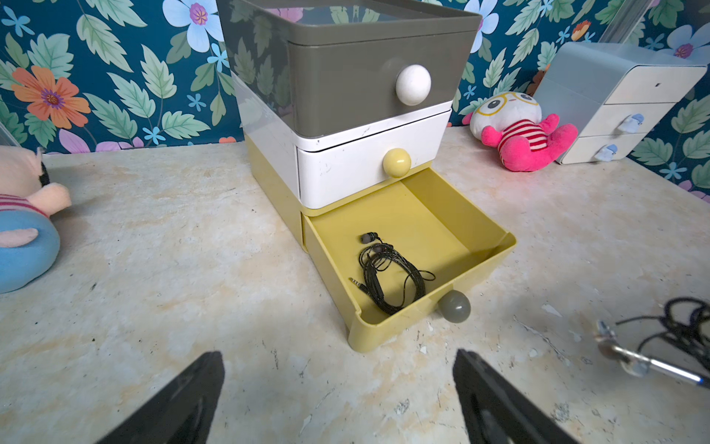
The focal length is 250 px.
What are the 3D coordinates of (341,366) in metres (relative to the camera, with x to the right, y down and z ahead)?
(-0.001, 0.122, 0.226)

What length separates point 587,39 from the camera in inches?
22.44

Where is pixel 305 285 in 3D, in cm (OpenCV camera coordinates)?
(-4.2, 6.6, 27.8)

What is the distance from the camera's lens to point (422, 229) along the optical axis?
1.128 ft

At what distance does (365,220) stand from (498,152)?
36.8cm

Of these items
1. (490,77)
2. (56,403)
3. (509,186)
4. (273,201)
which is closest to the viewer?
(56,403)

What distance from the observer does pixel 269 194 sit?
357 millimetres

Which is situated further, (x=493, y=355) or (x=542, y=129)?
(x=542, y=129)

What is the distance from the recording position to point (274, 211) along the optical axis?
35.3 centimetres

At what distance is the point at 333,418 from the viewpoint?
7.90 inches

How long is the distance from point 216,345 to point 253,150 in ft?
0.749

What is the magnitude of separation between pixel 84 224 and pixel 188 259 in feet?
0.515

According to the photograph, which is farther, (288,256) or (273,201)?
(273,201)

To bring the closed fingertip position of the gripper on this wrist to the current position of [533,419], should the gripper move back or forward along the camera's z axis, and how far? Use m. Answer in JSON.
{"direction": "back", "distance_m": 0.034}

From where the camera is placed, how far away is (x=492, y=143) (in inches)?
19.04

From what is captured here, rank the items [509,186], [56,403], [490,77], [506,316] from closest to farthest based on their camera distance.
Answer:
1. [56,403]
2. [506,316]
3. [509,186]
4. [490,77]

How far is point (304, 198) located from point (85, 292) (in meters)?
0.245

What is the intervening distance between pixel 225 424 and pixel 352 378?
10.5cm

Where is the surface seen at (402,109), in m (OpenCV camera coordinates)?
(0.058, -0.103, 0.241)

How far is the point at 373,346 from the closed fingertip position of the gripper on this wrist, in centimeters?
14.2

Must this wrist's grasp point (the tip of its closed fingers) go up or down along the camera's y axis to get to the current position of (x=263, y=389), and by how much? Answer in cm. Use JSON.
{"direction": "down", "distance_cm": 8.1}

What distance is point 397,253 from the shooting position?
1.007 ft

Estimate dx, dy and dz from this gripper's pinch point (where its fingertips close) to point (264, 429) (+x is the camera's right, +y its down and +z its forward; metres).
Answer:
(-0.061, 0.100, 0.098)

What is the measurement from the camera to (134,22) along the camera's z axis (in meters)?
0.365

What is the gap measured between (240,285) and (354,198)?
0.154 m

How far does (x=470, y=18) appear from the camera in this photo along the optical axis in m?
0.219

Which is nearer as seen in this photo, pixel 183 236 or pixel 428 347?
pixel 428 347
